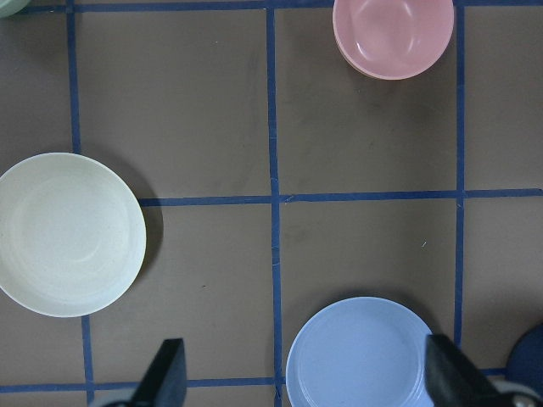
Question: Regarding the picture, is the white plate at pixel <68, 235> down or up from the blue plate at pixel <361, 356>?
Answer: up

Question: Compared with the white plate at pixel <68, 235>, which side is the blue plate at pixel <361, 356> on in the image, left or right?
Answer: right

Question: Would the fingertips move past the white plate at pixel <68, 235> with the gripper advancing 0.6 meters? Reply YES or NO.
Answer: YES

